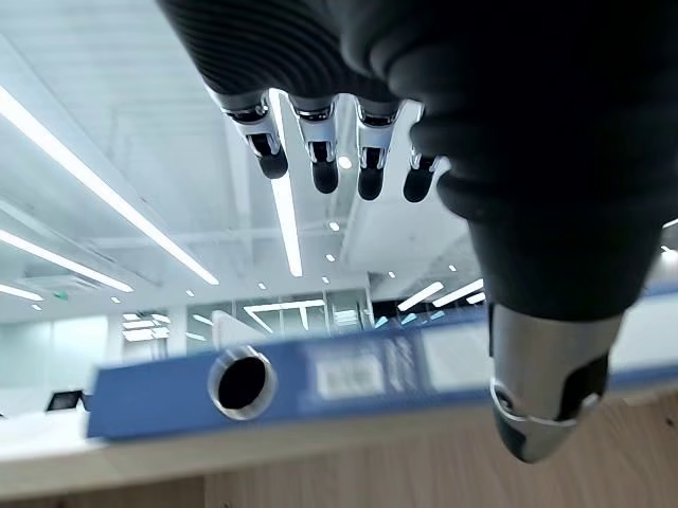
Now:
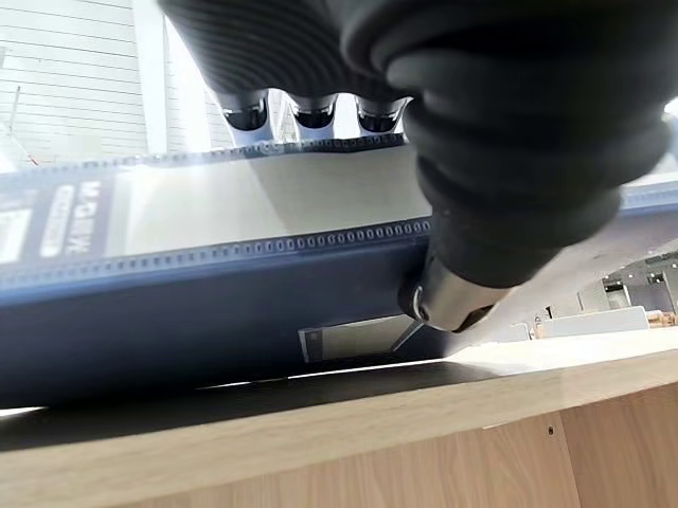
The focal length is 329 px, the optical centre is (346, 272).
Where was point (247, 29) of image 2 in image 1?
on the gripper
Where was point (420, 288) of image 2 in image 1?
on the gripper
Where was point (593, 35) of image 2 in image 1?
on the gripper
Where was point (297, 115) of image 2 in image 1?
on the gripper
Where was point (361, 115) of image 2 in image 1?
on the gripper
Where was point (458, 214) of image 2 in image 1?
on the gripper
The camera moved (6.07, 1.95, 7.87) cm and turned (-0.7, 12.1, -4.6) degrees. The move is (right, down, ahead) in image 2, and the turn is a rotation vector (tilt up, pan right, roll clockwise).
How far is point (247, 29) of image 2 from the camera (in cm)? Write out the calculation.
Same point in image 1: it moves with the camera, so can't triangulate
Depth ≈ 6.4 cm
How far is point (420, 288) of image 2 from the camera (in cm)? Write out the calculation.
Same point in image 1: it moves with the camera, so can't triangulate
Depth ≈ 9.7 cm
